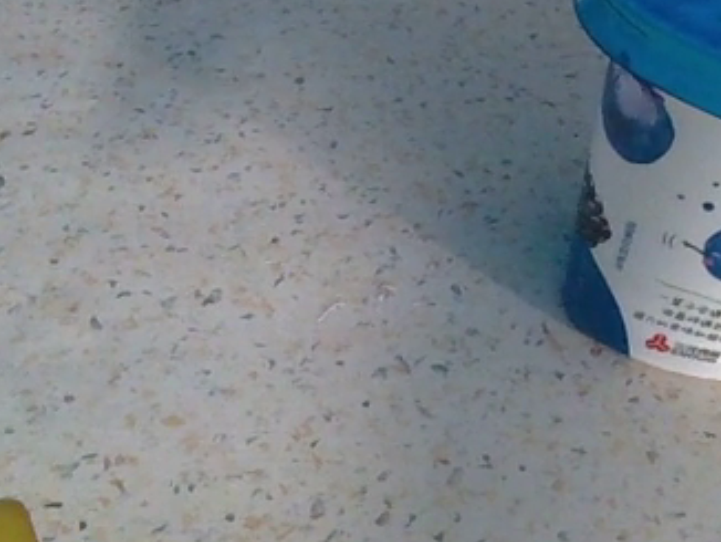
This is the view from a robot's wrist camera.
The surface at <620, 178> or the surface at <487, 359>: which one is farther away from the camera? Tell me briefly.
The surface at <487, 359>, by depth.
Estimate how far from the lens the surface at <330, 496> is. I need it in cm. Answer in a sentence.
Its depth is about 18.7 cm.
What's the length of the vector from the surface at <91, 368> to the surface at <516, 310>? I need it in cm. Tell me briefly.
Roughly 10.5 cm.
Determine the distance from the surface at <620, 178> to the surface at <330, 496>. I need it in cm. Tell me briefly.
Best guess: 9.2 cm.
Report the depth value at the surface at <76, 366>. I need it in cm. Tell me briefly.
About 20.5 cm from the camera.
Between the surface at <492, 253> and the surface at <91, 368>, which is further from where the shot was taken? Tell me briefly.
The surface at <492, 253>, by depth.
